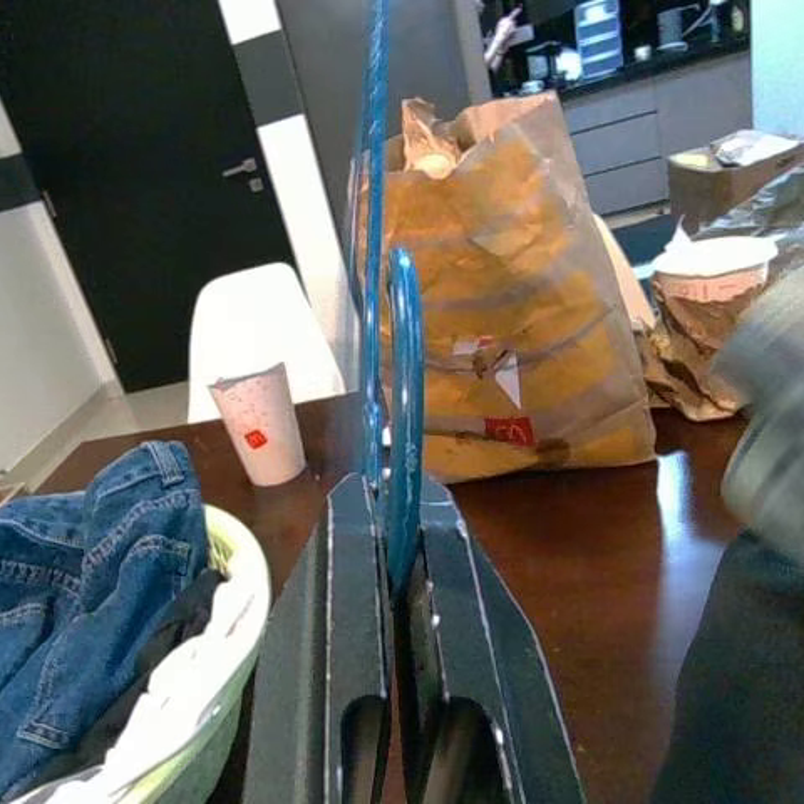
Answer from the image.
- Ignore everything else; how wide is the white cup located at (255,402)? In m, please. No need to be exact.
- 0.07 meters.
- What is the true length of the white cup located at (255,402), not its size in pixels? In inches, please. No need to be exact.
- 4 inches.
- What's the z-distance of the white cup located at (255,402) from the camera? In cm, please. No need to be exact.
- 66 centimeters.
